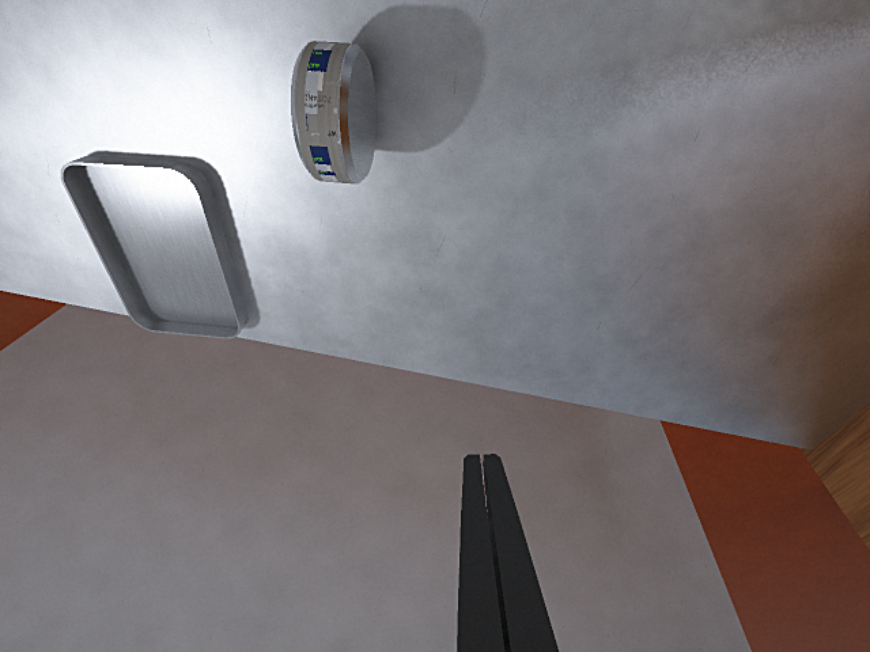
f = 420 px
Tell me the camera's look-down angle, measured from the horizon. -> ~52°
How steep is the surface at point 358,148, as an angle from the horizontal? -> ~90°
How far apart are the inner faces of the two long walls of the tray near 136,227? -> ~11.9 cm
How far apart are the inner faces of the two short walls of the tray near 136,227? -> ~17.7 cm
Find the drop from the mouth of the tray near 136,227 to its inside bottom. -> ~1.7 cm
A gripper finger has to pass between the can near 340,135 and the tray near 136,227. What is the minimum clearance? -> ~12.4 cm
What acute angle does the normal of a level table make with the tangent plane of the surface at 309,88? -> ~59°
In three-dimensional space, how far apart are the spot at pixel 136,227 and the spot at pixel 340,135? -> ~27.6 cm
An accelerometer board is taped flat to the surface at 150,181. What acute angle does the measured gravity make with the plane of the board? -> ~90°
